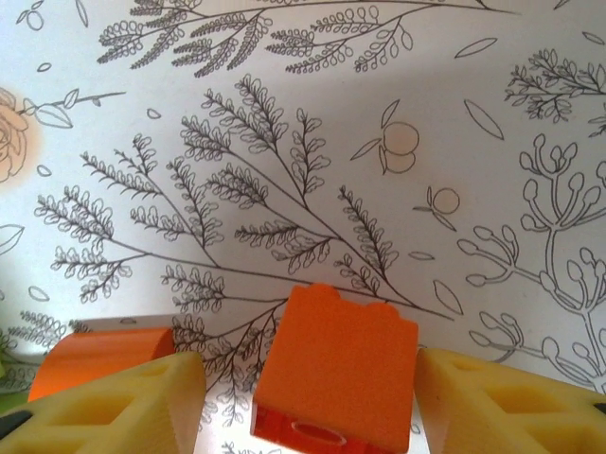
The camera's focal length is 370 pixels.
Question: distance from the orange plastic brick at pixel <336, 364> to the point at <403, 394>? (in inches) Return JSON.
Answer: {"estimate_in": 0.6}

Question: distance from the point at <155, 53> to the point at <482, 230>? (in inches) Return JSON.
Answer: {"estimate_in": 4.0}

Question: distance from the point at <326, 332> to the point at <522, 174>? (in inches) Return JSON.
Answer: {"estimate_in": 2.5}

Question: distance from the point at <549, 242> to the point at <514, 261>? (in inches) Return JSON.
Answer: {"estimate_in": 0.4}

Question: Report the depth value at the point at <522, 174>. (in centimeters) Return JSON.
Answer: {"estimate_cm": 9.5}

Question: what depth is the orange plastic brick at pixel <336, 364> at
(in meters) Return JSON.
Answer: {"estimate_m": 0.084}

